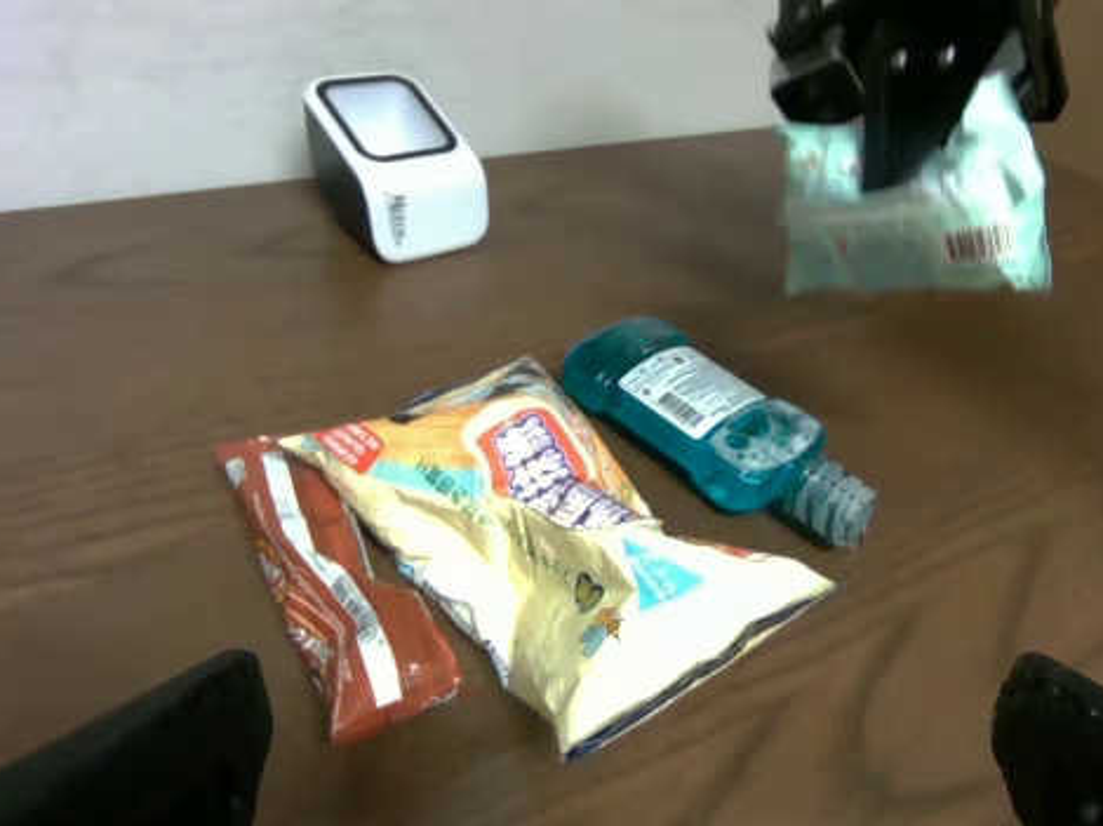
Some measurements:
Query: If the robot shifts sideways to the camera's left, does it go toward or away from the teal Listerine bottle at 739,438?
(A) away from
(B) toward
Result: A
Query: With pixel x increasing to the right, is the image centre's x minus the teal Listerine bottle at 739,438's x-coordinate negative or positive?
(A) negative
(B) positive
Result: A
